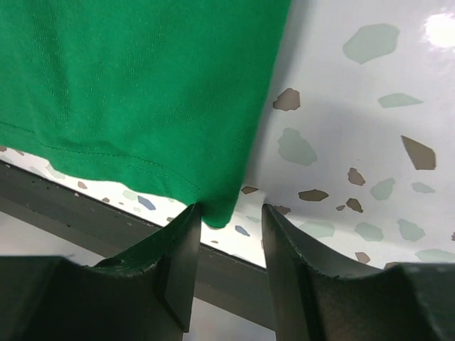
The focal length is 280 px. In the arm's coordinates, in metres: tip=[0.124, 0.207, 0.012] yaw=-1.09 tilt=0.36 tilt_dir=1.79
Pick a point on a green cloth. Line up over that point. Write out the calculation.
Green cloth: pixel (141, 94)
Going straight down, the gripper lands at: (231, 207)
Gap right in the picture ≈ -0.040 m
Gap up in the picture ≈ 0.059 m
Picture right, in the arm's axes = (cos(yaw), sin(yaw)) = (cos(-1.09), sin(-1.09)) = (0.462, -0.887)
Picture up, in the arm's axes = (-sin(yaw), cos(yaw)) = (0.887, 0.462)
Move = gap right × picture right + gap up × picture up = -0.040 × (0.462, -0.887) + 0.059 × (0.887, 0.462) = (0.034, 0.063) m
Target = tip + move = (0.124, 0.207) + (0.034, 0.063) = (0.158, 0.270) m
Length of the move = √(0.034² + 0.063²) = 0.072 m
Lined up already (within 0.02 m)? 0.072 ≥ 0.02, so no
